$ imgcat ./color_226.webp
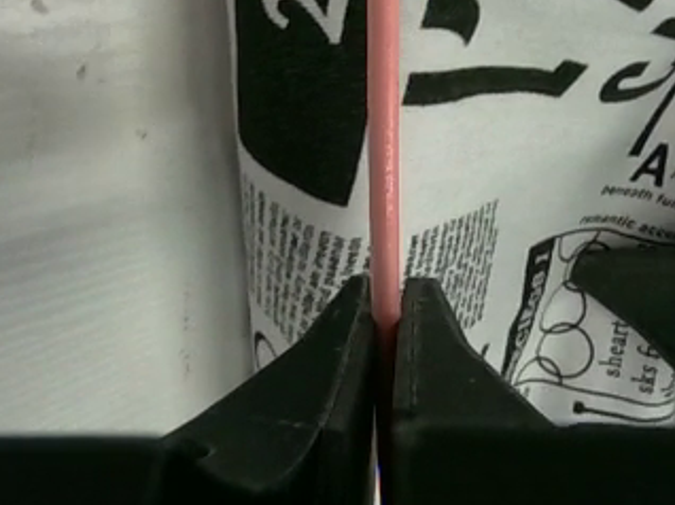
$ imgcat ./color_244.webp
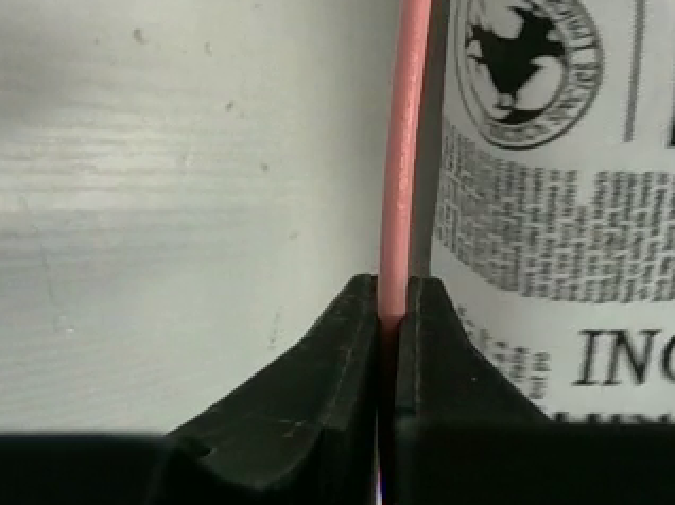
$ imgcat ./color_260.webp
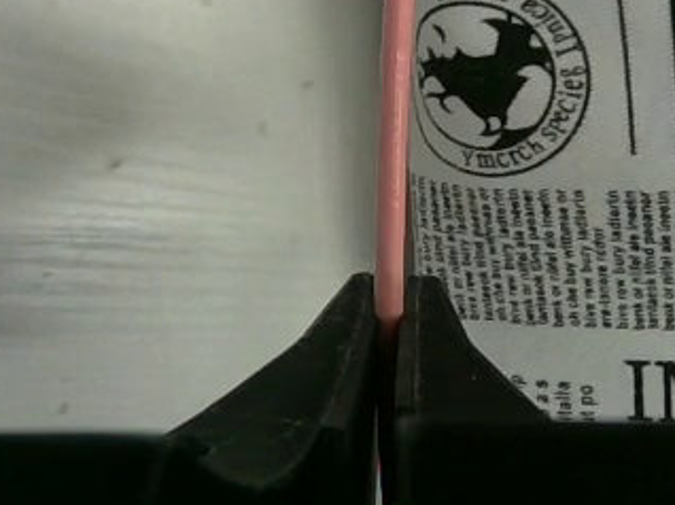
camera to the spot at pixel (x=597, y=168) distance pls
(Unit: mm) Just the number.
194

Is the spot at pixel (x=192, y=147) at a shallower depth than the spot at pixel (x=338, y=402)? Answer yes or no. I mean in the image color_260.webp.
no

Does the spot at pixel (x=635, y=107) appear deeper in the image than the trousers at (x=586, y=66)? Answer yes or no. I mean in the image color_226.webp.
yes

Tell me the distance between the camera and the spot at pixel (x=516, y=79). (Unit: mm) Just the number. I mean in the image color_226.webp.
178

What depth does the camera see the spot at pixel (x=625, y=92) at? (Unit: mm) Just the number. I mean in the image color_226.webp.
208

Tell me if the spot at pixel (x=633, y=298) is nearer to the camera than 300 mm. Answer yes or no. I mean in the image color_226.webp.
yes

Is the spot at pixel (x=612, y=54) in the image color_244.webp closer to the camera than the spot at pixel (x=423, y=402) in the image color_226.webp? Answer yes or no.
no

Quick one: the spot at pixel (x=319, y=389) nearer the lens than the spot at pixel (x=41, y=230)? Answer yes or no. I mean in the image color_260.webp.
yes

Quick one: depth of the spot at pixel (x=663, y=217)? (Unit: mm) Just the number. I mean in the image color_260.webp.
194

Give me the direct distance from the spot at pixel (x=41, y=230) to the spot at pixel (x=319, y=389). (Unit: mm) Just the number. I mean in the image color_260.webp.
101

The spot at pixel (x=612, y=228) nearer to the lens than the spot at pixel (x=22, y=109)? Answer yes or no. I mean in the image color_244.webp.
no

